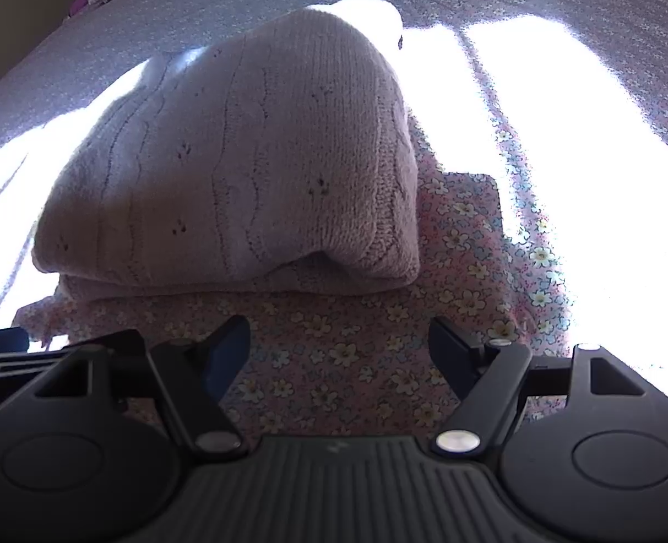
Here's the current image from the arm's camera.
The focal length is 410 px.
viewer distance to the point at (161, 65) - 26.2 centimetres.
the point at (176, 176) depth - 18.5 centimetres.
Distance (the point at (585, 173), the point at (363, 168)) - 13.7 centimetres.
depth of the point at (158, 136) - 20.6 centimetres.
